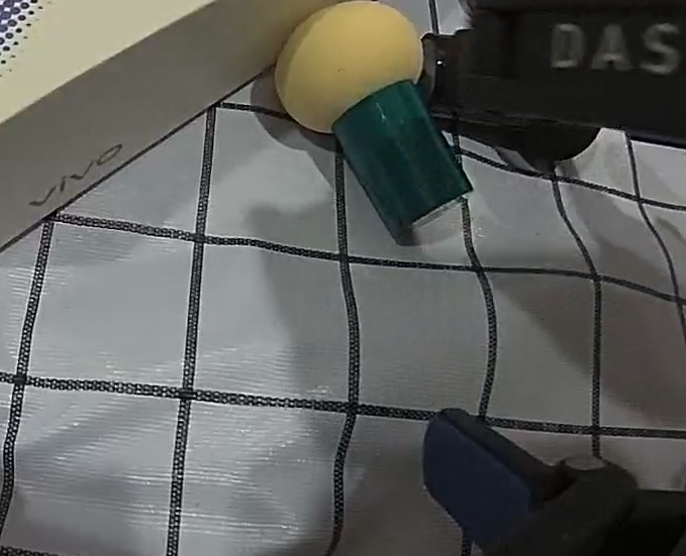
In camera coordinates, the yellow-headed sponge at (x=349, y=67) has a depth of 168 mm.
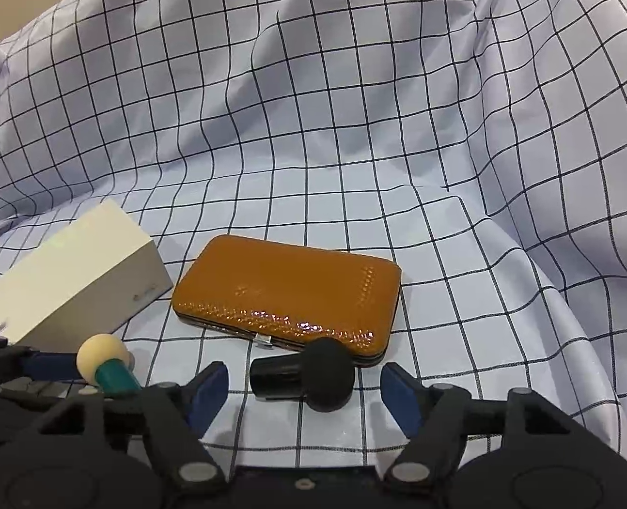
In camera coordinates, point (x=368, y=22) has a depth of 287 mm.
